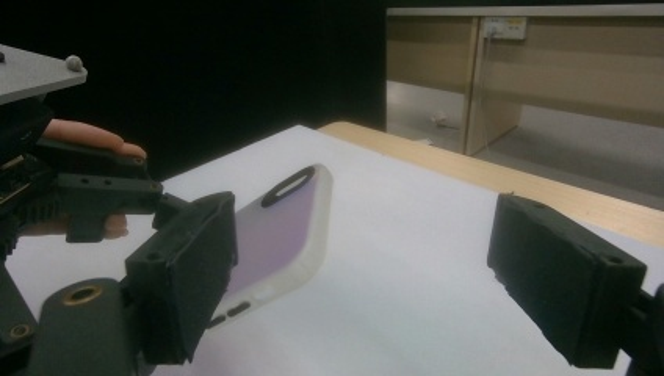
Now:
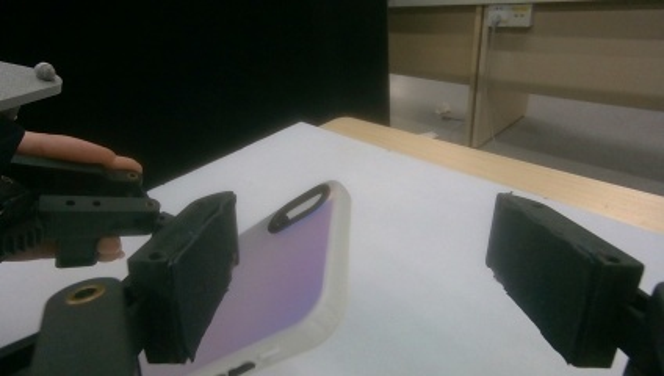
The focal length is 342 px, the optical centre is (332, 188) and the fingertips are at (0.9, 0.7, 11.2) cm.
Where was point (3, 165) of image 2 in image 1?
[30, 145]
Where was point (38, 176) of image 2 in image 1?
[57, 156]
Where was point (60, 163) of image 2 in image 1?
[75, 146]
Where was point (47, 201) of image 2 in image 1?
[65, 178]
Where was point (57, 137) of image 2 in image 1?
[73, 123]
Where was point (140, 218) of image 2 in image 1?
[144, 198]
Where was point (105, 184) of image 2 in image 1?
[115, 166]
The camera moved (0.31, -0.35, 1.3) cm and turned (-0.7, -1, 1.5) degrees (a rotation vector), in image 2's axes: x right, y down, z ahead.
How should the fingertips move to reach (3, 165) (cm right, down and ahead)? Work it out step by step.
In image 1: (30, 145)
Lens distortion: small
With the camera's turn undone = (30, 145) rotated by (0.7, 1, -1.5) degrees = (39, 149)
Disparity in x = 39 - 3 = 36 px
Pixels from centre = 39 - 332 = -293 px
Depth = (focal length * move right - pixels from centre * move ahead) / disparity = (342 * 0.31 - (-293) * 1.3) / 36 = (106.02 - (-380.9)) / 36 = 486.92 / 36 = 13.5 cm
Right of the camera = (x - centre x) * depth / focal length = (3 - 332) * 13.5 / 342 = -13.0 cm
Down from the camera = (y - centre y) * depth / focal length = (165 - 188) * 13.5 / 342 = -0.9 cm
From the fingertips = (right, down, depth) - fingertips = (-13.0, -0.9, 13.5) - (0.9, 0.7, 11.2) = (-13.9, -1.6, 2.3) cm
Is that point where the fingertips would close? no
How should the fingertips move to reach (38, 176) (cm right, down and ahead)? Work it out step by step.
In image 1: (57, 156)
Lens distortion: small
With the camera's turn undone = (57, 156) rotated by (0.7, 1, -1.5) degrees = (66, 159)
Disparity in x = 66 - 38 = 28 px
Pixels from centre = 66 - 332 = -266 px
Depth = (focal length * move right - pixels from centre * move ahead) / disparity = (342 * 0.31 - (-266) * 1.3) / 28 = (106.02 - (-345.8)) / 28 = 451.82 / 28 = 16.1 cm
Right of the camera ≈ -14.0 cm
Down from the camera ≈ -0.6 cm
From the fingertips = (right, down, depth) - fingertips = (-14.0, -0.6, 16.1) - (0.9, 0.7, 11.2) = (-14.9, -1.3, 4.9) cm
Is that point where the fingertips would close? no
